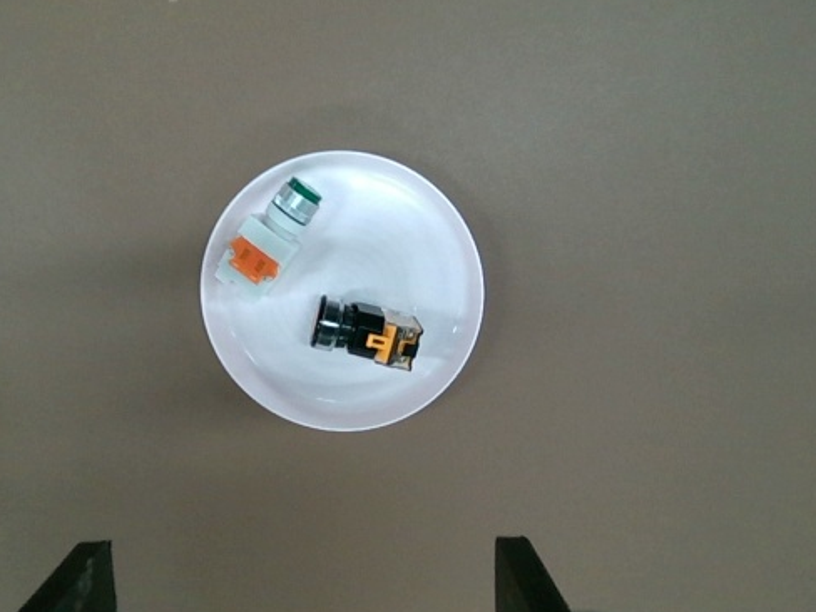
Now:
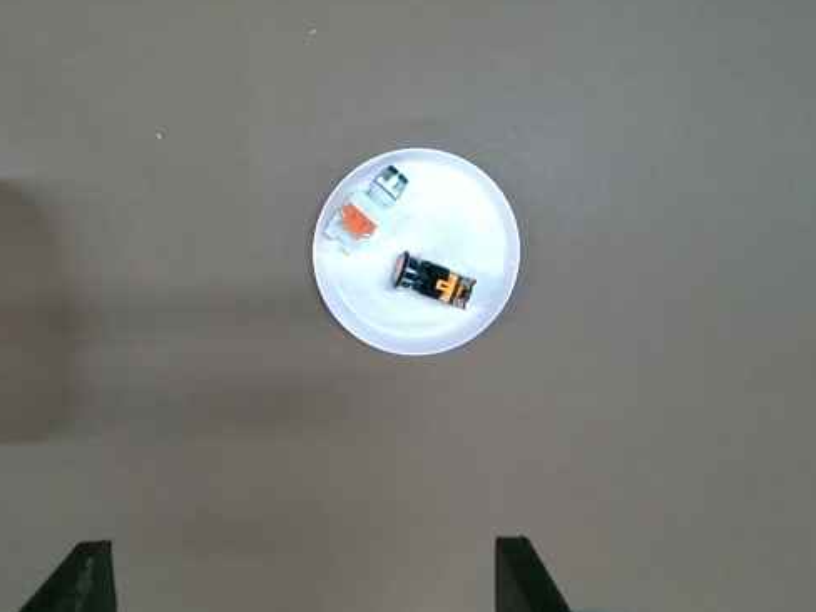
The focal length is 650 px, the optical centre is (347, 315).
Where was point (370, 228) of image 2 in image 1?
[270, 268]
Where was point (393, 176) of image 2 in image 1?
[296, 194]
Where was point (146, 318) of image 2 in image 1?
[7, 398]
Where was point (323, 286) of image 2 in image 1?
[220, 348]
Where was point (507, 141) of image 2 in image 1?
[456, 127]
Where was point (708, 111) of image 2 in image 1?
[747, 58]
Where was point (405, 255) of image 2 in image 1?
[322, 300]
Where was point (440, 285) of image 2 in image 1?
[373, 341]
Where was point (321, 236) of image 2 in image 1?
[211, 281]
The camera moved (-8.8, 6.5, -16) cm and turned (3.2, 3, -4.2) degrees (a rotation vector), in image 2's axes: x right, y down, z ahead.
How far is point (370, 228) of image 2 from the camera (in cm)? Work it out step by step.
Match in image 1: (270, 268)
Lens distortion: small
Without the rotation = (270, 268) rotated by (-3.2, -3, 4.2) degrees = (238, 297)
Shift in x = 238 - 370 = -132 px
Pixels from centre = 238 - 347 = -109 px
Depth = (focal length * move right - pixels from centre * move ahead) / shift = (650 * (-8.8) - (-109) * (-16)) / (-132) = (-5720 - 1744) / (-132) = -7464 / (-132) = 56.5 cm
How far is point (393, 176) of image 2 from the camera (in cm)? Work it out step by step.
Match in image 1: (296, 194)
Lens distortion: small
Without the rotation = (296, 194) rotated by (-3.2, -3, 4.2) degrees = (270, 226)
Shift in x = 270 - 393 = -123 px
Pixels from centre = 270 - 347 = -77 px
Depth = (focal length * move right - pixels from centre * move ahead) / shift = (650 * (-8.8) - (-77) * (-16)) / (-123) = (-5720 - 1232) / (-123) = -6952 / (-123) = 56.5 cm
